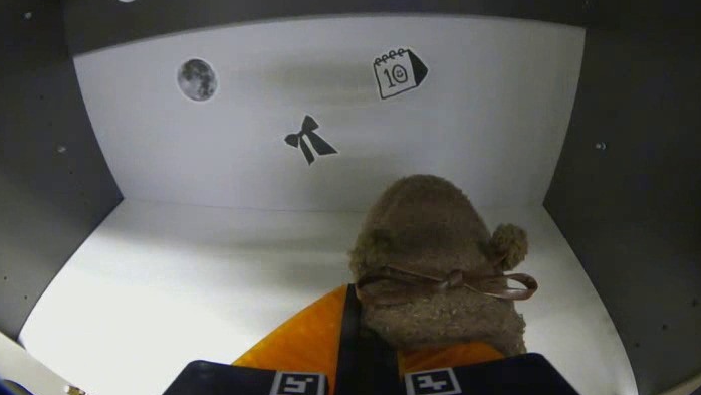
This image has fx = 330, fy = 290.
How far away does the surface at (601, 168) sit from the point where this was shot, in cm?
20.1 centimetres
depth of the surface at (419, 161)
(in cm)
28.2 centimetres
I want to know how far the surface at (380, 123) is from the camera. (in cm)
25.9 centimetres
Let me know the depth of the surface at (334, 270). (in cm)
26.1 centimetres
